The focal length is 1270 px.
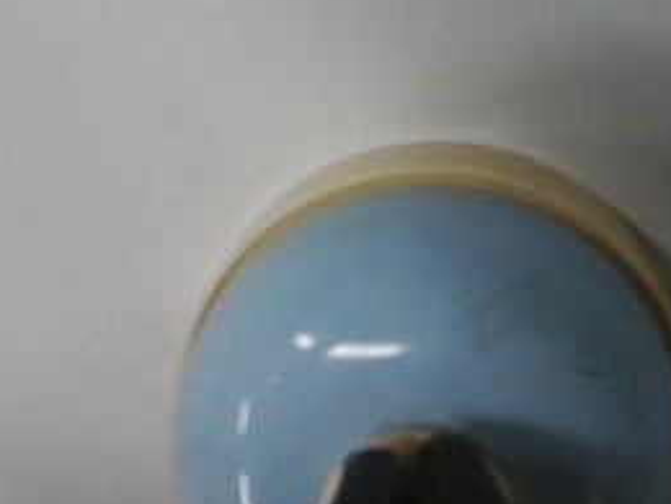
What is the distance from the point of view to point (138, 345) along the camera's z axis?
0.17 metres

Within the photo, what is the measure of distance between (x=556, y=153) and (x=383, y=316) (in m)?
0.04

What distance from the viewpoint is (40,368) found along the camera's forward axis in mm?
172

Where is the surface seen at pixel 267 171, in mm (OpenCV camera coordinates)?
(-9, -10, 161)

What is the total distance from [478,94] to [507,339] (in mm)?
39

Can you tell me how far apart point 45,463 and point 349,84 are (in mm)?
66

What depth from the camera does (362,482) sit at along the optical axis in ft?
0.34

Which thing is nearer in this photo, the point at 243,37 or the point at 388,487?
the point at 388,487

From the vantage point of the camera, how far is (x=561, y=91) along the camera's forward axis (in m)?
0.15

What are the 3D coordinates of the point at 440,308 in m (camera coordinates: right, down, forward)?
(0.011, 0.006, 0.129)

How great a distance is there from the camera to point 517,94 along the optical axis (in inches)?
6.10

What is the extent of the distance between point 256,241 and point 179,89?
0.86 inches

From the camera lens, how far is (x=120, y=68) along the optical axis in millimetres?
160

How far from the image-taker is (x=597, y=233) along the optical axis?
5.82 inches

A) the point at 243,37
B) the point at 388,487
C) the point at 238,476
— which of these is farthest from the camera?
the point at 243,37

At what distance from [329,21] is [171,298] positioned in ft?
0.14

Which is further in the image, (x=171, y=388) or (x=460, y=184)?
(x=171, y=388)

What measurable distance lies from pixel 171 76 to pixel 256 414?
48mm

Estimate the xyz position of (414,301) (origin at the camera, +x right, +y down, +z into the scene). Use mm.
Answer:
(8, 5, 130)

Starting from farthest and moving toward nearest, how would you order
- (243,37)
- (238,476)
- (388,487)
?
1. (243,37)
2. (238,476)
3. (388,487)

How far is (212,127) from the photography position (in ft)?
0.53

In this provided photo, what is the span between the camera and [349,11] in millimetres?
155
